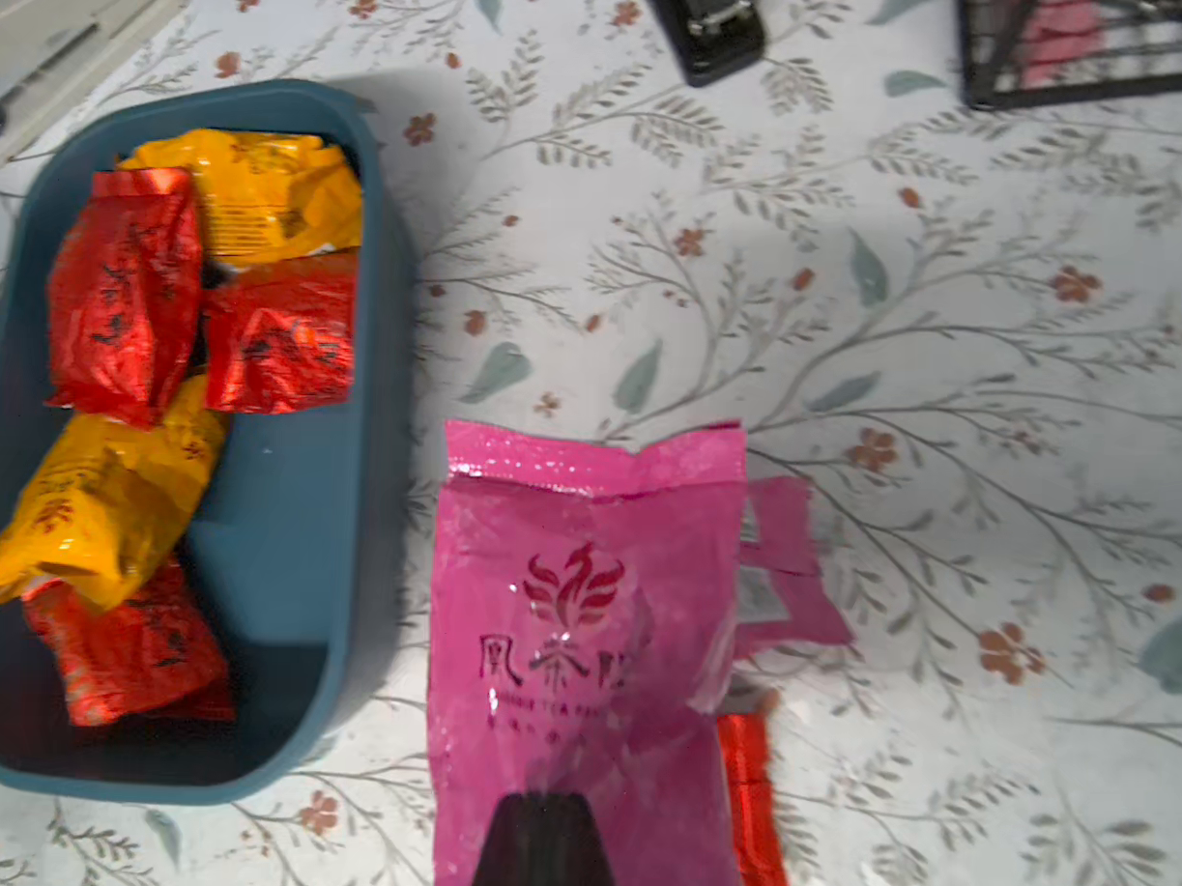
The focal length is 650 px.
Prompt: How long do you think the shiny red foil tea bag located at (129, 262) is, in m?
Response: 0.098

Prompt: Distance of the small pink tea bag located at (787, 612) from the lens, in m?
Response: 0.193

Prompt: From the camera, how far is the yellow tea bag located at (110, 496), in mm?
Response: 245

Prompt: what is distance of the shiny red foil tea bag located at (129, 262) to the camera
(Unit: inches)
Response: 10.1

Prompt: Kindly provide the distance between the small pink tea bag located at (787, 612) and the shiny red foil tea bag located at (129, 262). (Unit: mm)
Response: 270

